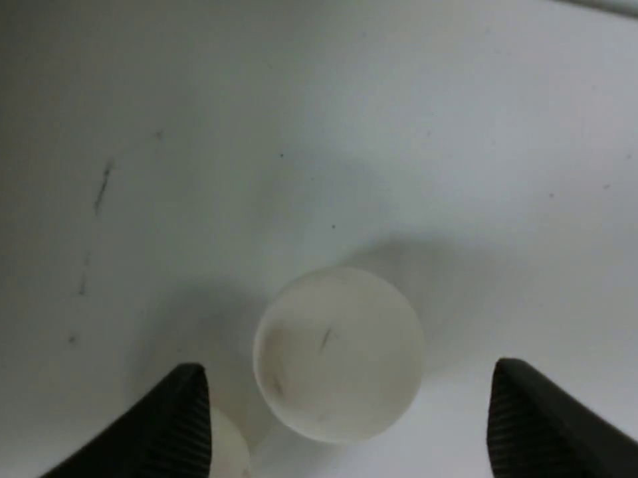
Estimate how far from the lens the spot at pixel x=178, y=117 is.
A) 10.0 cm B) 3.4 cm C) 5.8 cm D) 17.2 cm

D

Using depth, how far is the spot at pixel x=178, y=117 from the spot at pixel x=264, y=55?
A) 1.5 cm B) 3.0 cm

B

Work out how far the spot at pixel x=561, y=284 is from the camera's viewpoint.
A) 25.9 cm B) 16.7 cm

B

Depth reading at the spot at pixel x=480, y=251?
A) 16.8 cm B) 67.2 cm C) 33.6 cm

A

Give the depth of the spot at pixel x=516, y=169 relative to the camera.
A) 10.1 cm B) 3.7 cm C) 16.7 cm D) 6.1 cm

C

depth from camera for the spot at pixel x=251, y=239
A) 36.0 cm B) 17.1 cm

B

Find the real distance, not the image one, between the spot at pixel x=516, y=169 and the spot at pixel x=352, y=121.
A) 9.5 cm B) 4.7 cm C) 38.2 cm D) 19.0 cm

B

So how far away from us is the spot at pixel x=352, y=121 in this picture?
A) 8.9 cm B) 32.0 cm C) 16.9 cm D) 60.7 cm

C

